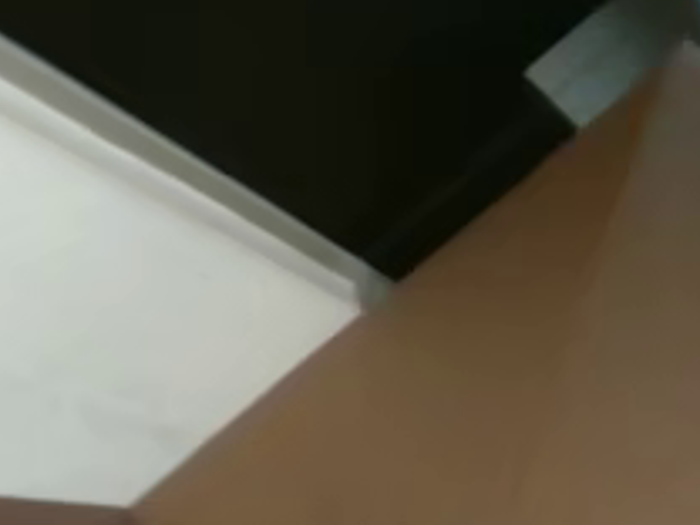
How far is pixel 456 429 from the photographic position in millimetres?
1120

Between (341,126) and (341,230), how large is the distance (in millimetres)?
136

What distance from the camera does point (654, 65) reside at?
113.7 centimetres

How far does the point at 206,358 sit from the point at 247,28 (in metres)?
0.33

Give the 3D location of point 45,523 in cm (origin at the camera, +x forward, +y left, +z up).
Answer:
(105.3, 30.7, -26.1)

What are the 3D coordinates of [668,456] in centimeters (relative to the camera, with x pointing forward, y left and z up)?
(104.3, -28.8, -18.1)

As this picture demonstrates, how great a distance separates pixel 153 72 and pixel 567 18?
0.45m

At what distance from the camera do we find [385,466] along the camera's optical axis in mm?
1135

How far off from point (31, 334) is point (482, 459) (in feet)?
1.58

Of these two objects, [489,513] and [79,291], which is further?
[489,513]

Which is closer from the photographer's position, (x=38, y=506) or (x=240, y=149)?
(x=240, y=149)

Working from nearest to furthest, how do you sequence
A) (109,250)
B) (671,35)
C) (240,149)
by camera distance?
(109,250)
(240,149)
(671,35)

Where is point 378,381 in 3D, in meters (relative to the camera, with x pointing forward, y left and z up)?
(1.163, -0.026, -0.127)

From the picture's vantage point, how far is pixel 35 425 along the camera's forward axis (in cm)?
96.3

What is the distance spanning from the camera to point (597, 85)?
1.18 m

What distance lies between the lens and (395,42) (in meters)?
1.00

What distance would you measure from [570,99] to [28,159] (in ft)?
2.15

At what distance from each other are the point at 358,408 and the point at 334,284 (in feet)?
0.47

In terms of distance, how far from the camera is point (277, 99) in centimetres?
96.2

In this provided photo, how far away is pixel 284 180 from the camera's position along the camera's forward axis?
102.6cm

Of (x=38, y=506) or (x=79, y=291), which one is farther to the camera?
(x=38, y=506)

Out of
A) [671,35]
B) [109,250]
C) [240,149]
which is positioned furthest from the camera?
[671,35]

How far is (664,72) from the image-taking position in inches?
44.45
